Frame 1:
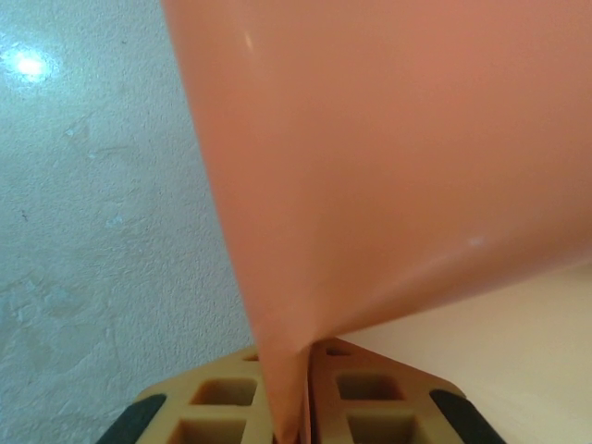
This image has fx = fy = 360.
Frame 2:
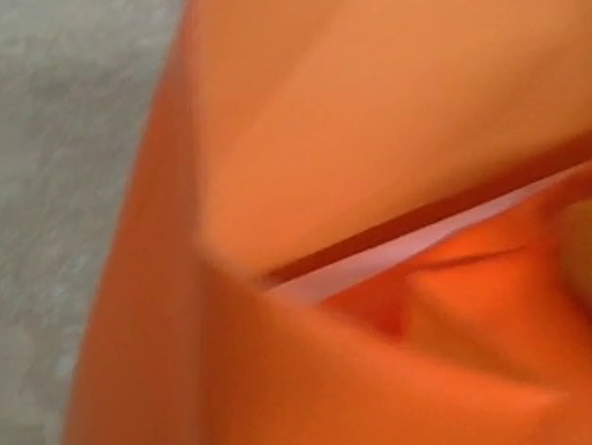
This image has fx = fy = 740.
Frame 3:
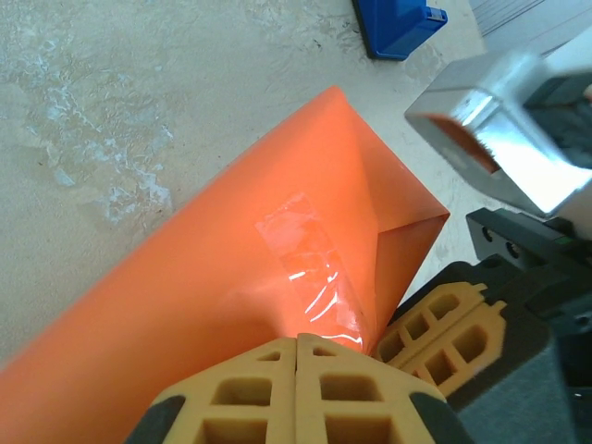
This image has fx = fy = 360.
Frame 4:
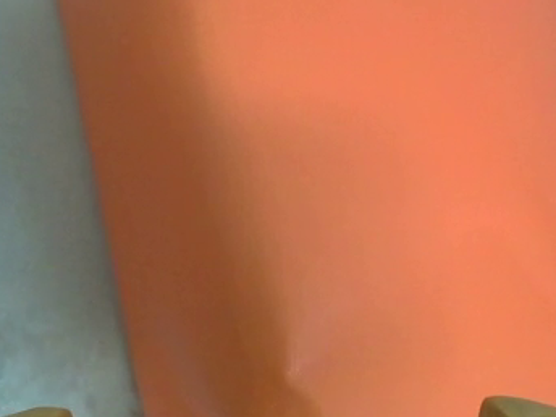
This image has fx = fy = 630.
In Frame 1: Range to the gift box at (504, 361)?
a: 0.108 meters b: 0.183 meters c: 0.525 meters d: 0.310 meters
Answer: a
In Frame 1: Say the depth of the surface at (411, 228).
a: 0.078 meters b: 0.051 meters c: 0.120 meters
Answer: c
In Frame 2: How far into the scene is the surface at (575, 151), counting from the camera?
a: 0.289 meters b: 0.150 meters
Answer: b
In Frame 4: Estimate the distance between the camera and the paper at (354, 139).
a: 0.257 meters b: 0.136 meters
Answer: b
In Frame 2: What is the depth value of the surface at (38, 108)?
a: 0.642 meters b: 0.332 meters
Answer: b
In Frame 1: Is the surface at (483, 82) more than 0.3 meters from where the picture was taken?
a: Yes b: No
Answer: b
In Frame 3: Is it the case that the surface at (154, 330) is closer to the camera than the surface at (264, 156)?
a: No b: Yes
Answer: b
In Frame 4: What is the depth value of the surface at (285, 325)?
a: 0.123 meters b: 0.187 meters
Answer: a
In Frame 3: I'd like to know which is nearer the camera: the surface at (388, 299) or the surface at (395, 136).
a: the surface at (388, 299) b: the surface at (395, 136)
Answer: a
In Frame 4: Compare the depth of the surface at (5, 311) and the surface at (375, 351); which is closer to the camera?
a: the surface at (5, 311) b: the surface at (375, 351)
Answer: b
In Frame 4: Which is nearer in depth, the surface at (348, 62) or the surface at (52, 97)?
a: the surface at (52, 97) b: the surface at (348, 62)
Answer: b
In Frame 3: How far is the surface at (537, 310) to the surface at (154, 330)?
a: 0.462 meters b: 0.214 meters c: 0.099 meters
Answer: c
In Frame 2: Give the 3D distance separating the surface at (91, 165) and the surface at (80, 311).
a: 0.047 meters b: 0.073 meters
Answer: b
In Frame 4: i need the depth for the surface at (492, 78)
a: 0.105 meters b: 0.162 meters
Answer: b
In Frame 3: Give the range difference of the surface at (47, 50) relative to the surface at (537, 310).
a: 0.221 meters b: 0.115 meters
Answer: b
